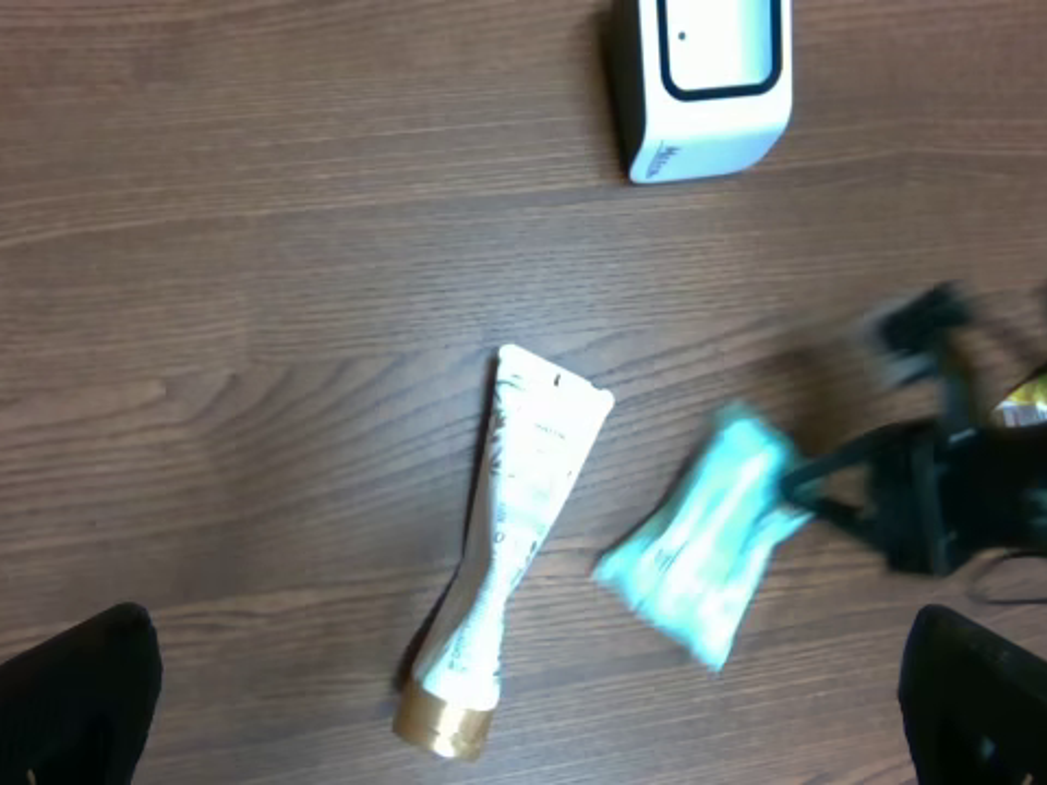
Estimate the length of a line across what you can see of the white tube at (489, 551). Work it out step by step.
True size: about 21.0 cm
Endpoints: (417, 743), (559, 368)
Apparent size = sqrt((559 - 417)^2 + (743 - 368)^2) = 401 px
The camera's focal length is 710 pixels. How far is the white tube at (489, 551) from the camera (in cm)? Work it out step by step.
Distance from the camera = focal length * true size / apparent size = 710 * 21.0 / 401 = 37.2 cm
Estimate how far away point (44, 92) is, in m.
0.393
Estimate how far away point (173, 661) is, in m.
0.377
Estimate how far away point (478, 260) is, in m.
0.423
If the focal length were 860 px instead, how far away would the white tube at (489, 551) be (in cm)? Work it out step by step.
Distance from the camera = focal length * true size / apparent size = 860 * 21.0 / 401 = 45.0 cm
